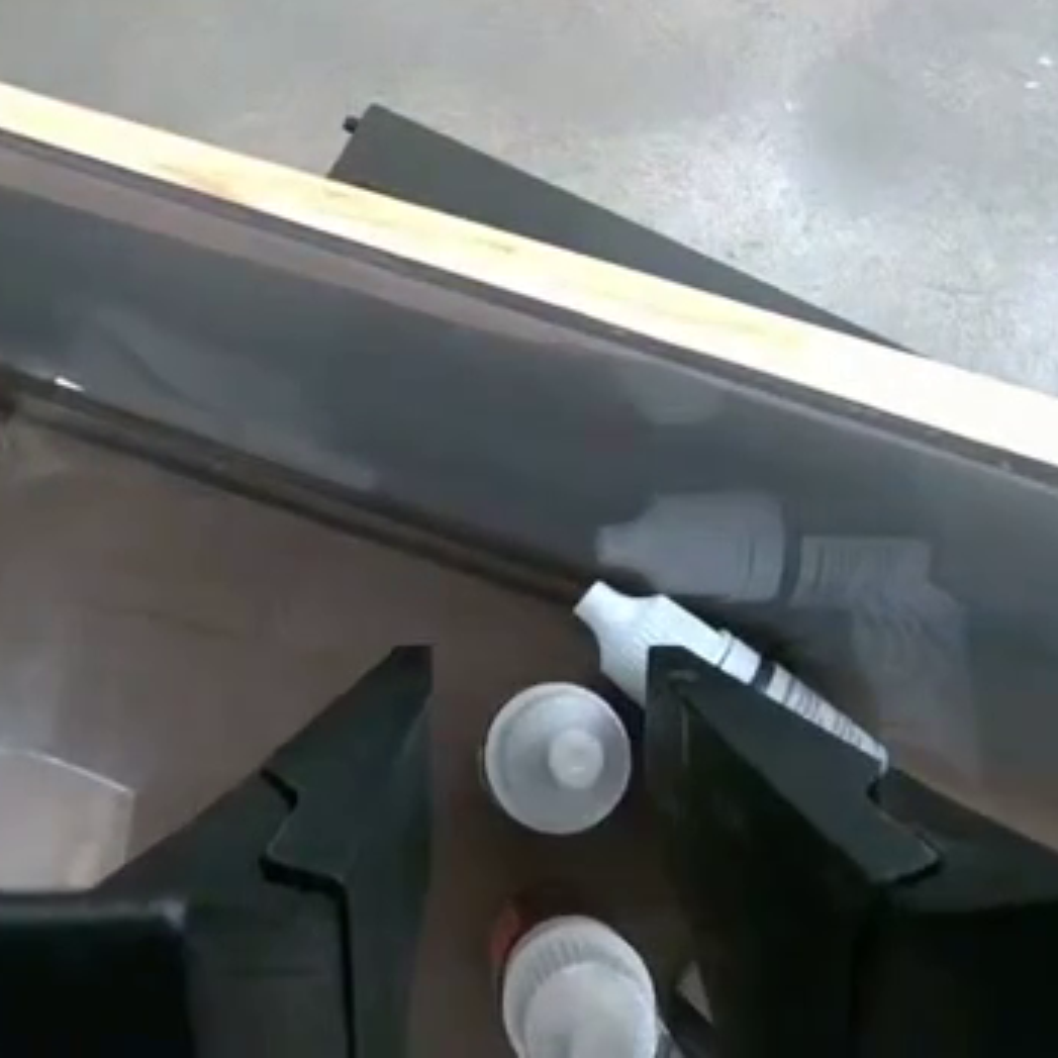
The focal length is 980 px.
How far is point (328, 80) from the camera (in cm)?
114.8
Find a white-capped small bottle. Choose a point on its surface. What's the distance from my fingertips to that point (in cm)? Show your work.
Where the fingertips would meet: pixel (550, 686), depth ~ 10.9 cm
White-capped small bottle: pixel (556, 756), depth ~ 11.1 cm
Forward = object depth - fingertip depth = 11.1 - 10.9 = 0.2 cm
Right of the fingertips ~ 0.1 cm
Down from the fingertips ~ 0.8 cm
Distance = sqrt(forward**2 + right**2 + down**2) = sqrt(0.2**2 + 0.1**2 + 0.8**2) = 0.8 cm
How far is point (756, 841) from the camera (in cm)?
7.5
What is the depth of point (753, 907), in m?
0.076
